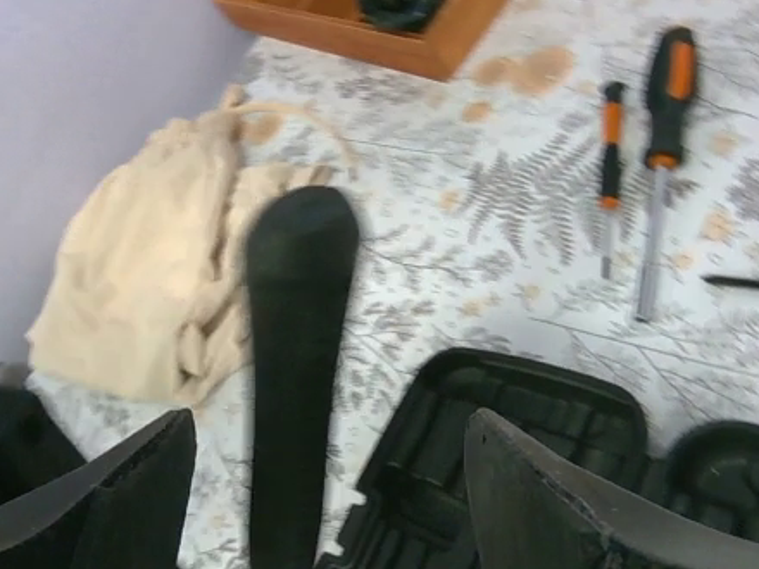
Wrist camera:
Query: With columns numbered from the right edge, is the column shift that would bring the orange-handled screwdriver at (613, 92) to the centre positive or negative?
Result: positive
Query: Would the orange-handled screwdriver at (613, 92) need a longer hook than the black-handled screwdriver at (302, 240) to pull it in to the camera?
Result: yes
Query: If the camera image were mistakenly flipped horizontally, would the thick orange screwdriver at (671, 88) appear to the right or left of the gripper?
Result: left
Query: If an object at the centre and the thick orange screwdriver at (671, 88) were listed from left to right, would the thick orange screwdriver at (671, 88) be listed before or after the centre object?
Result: after
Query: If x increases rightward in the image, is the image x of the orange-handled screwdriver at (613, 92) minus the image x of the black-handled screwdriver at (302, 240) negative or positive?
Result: positive
